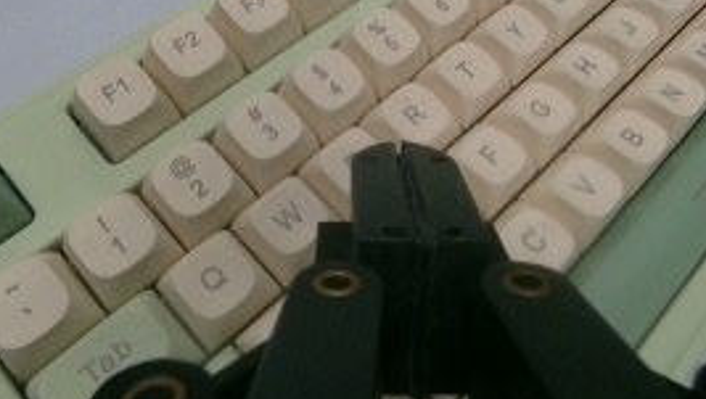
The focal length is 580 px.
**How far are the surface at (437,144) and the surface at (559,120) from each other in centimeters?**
2.9 cm.

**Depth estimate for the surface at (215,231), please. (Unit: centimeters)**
11.8 cm.

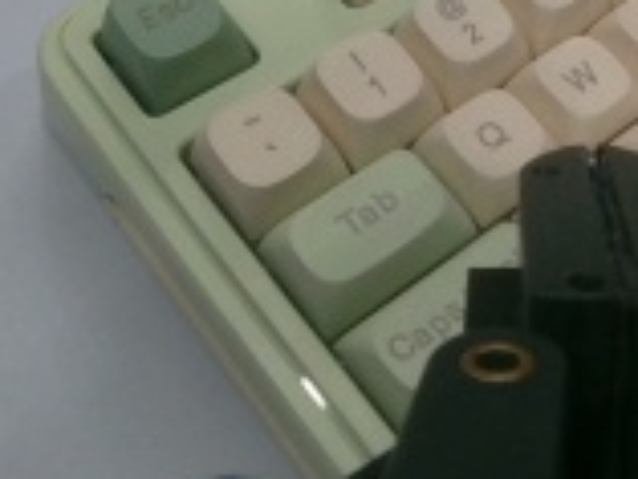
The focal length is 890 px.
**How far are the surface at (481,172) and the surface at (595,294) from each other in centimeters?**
6.0 cm.

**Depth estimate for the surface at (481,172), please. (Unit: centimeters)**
13.0 cm.

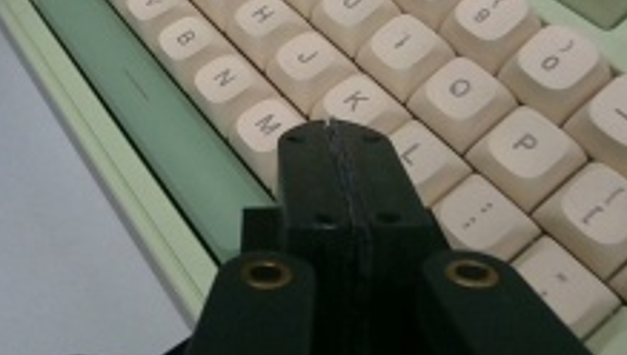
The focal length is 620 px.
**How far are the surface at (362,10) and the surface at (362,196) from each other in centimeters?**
8.7 cm.

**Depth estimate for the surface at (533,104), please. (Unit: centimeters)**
13.9 cm.

